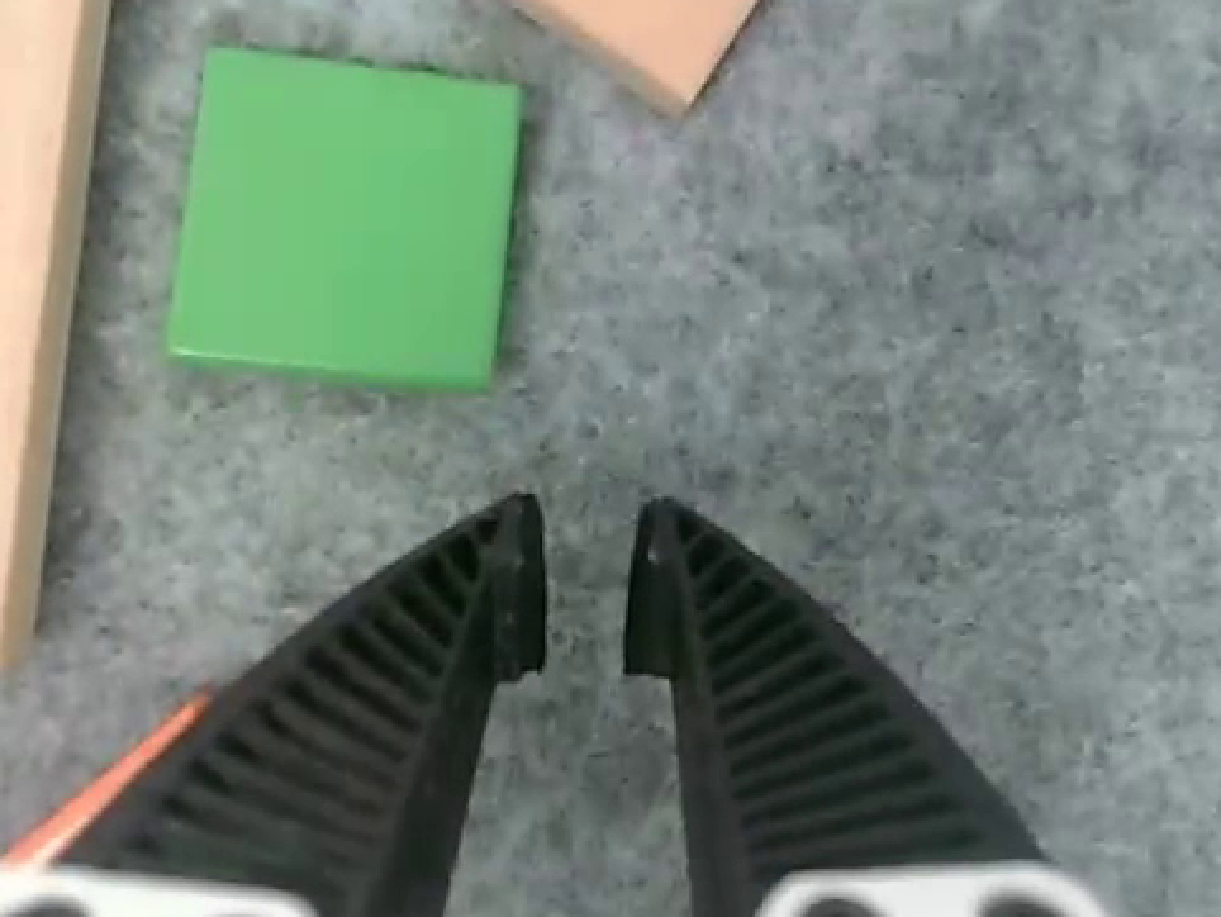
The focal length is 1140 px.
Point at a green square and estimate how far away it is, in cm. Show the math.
Location: (350, 186)
Edges: (189, 203), (509, 243)
Apparent size = √((509 − 189)² + (243 − 203)²) = 322 px
Real size ≈ 3.4 cm
Distance = focal length × real size ÷ apparent size = 1140 × 3.4 ÷ 322 = 12.0 cm
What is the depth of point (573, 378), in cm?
13.3
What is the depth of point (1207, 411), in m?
0.143
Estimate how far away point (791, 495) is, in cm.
13.5
